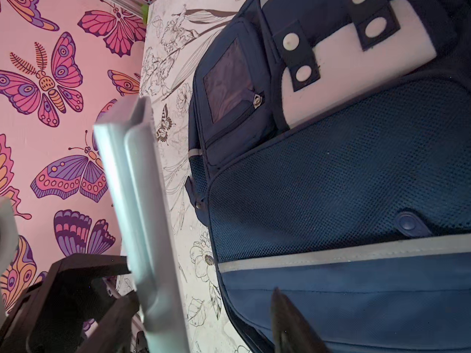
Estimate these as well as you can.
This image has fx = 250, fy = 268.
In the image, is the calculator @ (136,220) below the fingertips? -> no
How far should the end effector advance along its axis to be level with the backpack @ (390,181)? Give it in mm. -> about 91 mm
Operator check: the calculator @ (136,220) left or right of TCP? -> left
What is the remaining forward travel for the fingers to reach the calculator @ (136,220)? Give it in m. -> about 0.007 m
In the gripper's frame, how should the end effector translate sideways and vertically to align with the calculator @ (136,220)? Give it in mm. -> left by 23 mm, up by 34 mm
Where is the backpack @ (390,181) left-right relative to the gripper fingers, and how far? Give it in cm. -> right by 13.0 cm
